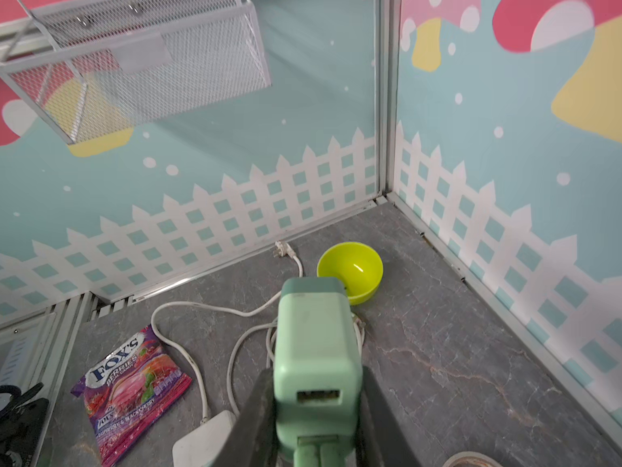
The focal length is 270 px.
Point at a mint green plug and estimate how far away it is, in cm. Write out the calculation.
Position in the image: (316, 377)
Edges: (273, 381), (361, 381)
Apparent span = 361 − 273 = 88 px
Real span ≈ 2.7 cm
Distance from the camera = focal length × real span / apparent span = 270 × 2.7 / 88 = 8.3 cm
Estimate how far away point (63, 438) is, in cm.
40.7
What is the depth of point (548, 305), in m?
0.381
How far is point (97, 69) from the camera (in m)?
0.272
